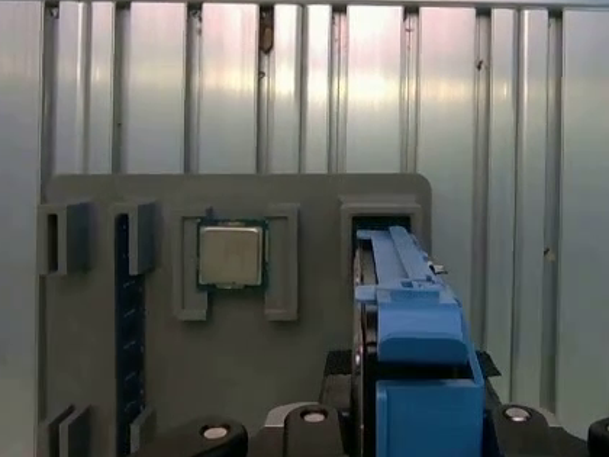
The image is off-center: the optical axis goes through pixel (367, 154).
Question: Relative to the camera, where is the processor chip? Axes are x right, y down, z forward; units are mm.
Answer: (-70, 51, 295)

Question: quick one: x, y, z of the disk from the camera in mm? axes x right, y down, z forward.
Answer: (9, 45, 115)

